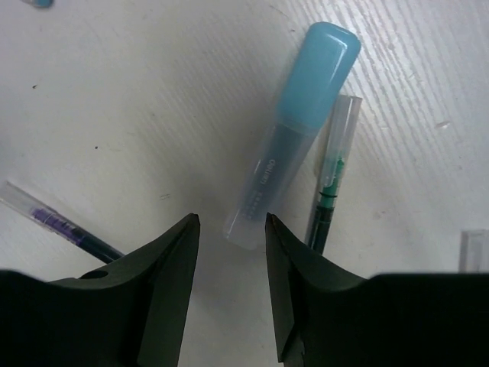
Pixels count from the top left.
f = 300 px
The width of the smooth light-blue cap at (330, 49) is 0.9 in.
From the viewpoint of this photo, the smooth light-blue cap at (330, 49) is 4.9 in away.
